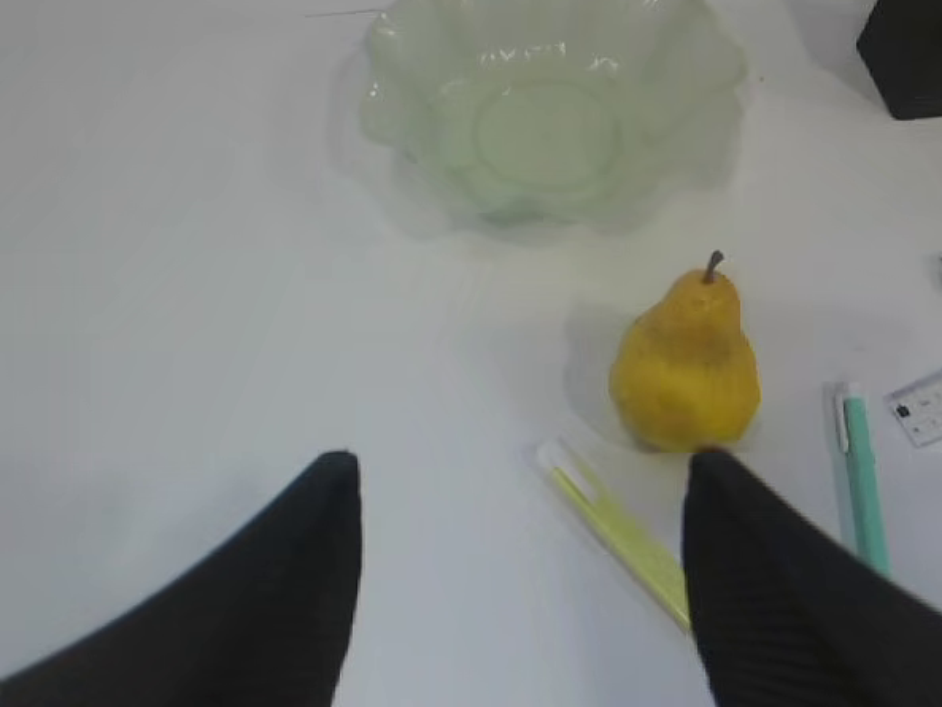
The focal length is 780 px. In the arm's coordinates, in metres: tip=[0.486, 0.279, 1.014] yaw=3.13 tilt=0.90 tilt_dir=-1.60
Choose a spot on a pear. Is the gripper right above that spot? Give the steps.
Pear: at (687, 375)
Going straight down, the gripper lands at: (501, 672)
Offset right in the picture ≈ 0.077 m
Offset up in the picture ≈ 0.109 m
Picture right, in the arm's axes = (cos(yaw), sin(yaw)) = (cos(3.13), sin(3.13)) = (-1.000, 0.012)
Picture up, in the arm's axes = (-sin(yaw), cos(yaw)) = (-0.012, -1.000)
Move = offset right × picture right + offset up × picture up = 0.077 × (-1.000, 0.012) + 0.109 × (-0.012, -1.000) = (-0.078, -0.108) m
Target = tip + move = (0.486, 0.279) + (-0.078, -0.108) = (0.408, 0.171) m
Length of the move = √((-0.078)² + (-0.108)²) = 0.133 m
Lined up (within 0.02 m)? 0.133 ≥ 0.02, so no
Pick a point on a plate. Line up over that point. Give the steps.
Plate: at (699, 56)
Going straight down, the gripper lands at: (501, 672)
Offset right in the picture ≈ 0.112 m
Offset up in the picture ≈ 0.326 m
Picture right, in the arm's axes = (cos(yaw), sin(yaw)) = (cos(3.13), sin(3.13)) = (-1.000, 0.012)
Picture up, in the arm's axes = (-sin(yaw), cos(yaw)) = (-0.012, -1.000)
Move = offset right × picture right + offset up × picture up = 0.112 × (-1.000, 0.012) + 0.326 × (-0.012, -1.000) = (-0.116, -0.325) m
Target = tip + move = (0.486, 0.279) + (-0.116, -0.325) = (0.370, -0.046) m
Length of the move = √((-0.116)² + (-0.325)²) = 0.345 m
Lined up before the move (within 0.02 m)? 0.345 ≥ 0.02, so no
